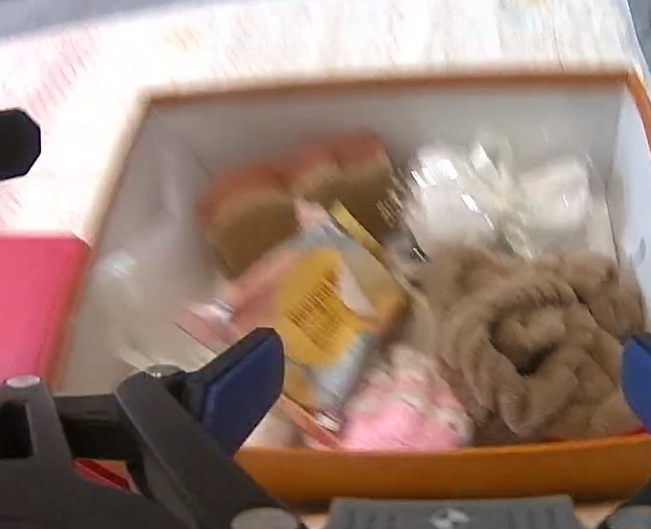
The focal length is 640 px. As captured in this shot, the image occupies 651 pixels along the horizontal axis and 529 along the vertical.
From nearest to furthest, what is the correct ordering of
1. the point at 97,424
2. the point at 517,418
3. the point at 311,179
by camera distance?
the point at 97,424 < the point at 517,418 < the point at 311,179

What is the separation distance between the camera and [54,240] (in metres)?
0.295

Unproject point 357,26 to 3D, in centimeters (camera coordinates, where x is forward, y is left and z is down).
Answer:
(51.8, -2.2, -20.1)

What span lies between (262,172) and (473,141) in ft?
0.404

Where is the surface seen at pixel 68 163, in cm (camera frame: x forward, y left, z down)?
(49.5, 21.5, -7.6)

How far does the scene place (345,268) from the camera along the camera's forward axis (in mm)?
308

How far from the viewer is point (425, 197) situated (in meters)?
0.336

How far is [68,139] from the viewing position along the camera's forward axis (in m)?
0.512

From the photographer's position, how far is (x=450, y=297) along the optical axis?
29.8cm

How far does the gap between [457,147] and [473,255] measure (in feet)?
0.272

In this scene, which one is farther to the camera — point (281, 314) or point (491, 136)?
point (491, 136)

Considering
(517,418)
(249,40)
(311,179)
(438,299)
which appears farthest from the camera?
(249,40)

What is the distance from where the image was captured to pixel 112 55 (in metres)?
0.568

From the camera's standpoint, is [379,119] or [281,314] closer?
[281,314]

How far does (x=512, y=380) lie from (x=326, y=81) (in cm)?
18.3

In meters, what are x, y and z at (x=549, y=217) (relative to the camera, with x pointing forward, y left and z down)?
(0.329, -0.120, -0.025)

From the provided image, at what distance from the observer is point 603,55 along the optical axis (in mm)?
450

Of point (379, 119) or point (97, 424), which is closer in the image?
point (97, 424)

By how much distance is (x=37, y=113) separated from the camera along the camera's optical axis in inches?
21.39

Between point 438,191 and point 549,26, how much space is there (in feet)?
0.800

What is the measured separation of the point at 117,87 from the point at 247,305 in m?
0.345

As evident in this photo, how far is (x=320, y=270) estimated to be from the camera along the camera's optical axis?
30.3 cm

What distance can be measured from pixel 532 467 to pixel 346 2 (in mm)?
452
